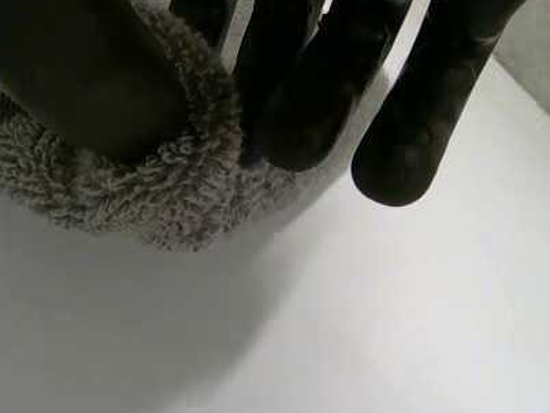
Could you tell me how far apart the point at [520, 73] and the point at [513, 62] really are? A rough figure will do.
15mm
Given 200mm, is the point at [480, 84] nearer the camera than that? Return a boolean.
False
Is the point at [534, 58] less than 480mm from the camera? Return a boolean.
False
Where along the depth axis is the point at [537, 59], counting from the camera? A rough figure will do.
634mm
